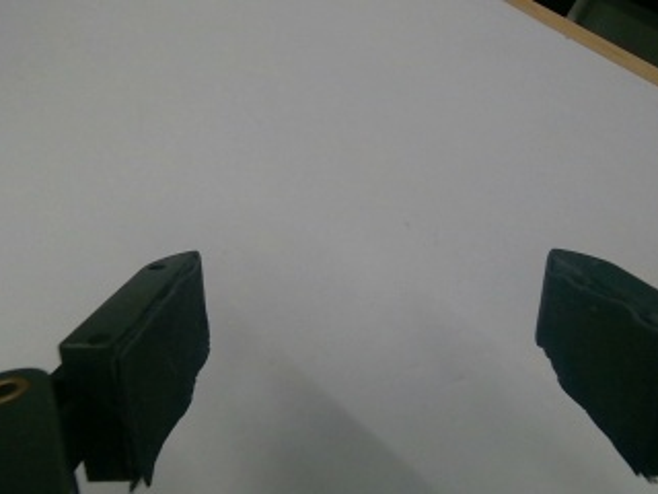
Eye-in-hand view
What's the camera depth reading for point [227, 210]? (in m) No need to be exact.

0.17

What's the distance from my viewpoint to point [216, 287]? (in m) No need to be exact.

0.15

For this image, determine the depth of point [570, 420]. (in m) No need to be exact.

0.15

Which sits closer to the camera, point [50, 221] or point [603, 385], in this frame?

point [603, 385]

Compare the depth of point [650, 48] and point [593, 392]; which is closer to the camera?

point [593, 392]

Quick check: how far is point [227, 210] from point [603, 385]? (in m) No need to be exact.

0.13

